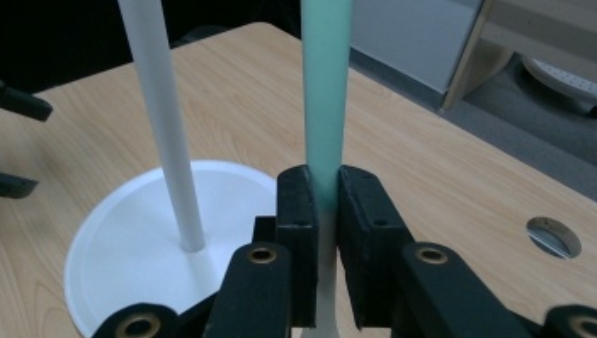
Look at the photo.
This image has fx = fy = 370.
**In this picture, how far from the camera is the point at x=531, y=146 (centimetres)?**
149.0 centimeters

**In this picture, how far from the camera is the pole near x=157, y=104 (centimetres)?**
20.4 centimeters

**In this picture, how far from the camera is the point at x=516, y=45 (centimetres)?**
130.1 centimeters

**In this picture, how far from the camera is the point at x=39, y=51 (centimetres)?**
133.1 centimeters

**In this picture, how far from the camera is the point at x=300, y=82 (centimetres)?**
53.0 centimeters

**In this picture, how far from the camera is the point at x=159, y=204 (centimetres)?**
34.7 centimeters

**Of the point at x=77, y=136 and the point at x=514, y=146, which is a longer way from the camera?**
the point at x=514, y=146

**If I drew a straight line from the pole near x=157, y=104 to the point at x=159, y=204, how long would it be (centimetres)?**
16.8 centimeters

